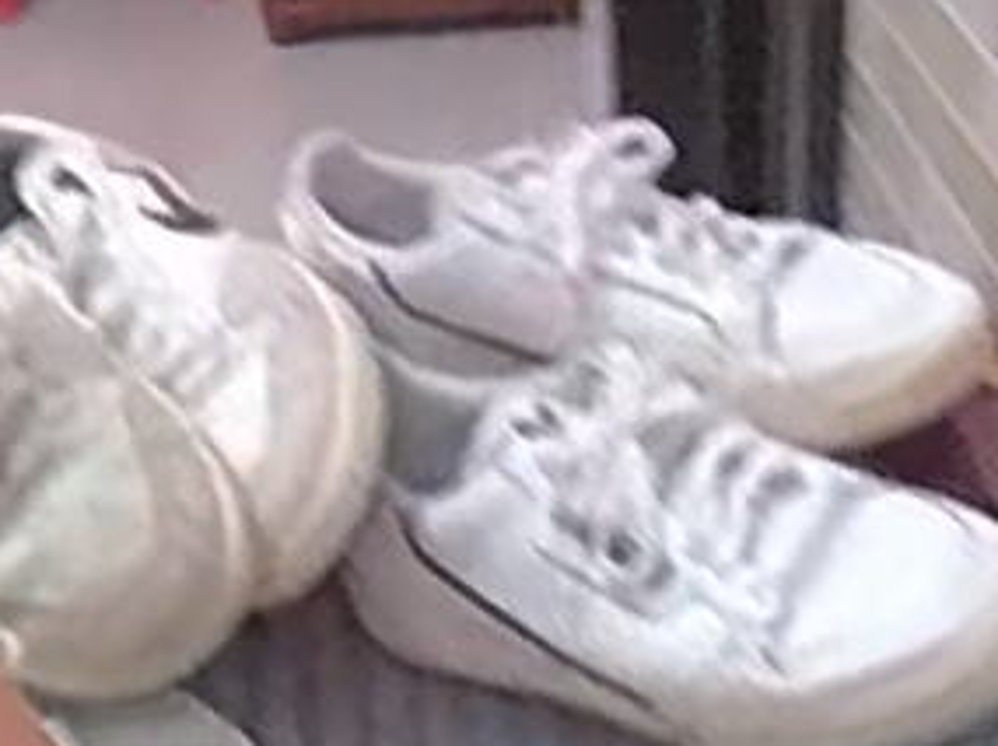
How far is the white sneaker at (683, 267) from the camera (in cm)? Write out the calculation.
Edges: (283, 189), (997, 353)
Actual span parallel to the image plane ≈ 27.3 cm
Apparent span = √((997 - 283)² + (353 - 189)²) = 733 px
Focal length ≈ 1980 px
Depth = focal length · actual span / apparent span = 1980 · 27.3 / 733 = 73.7 cm
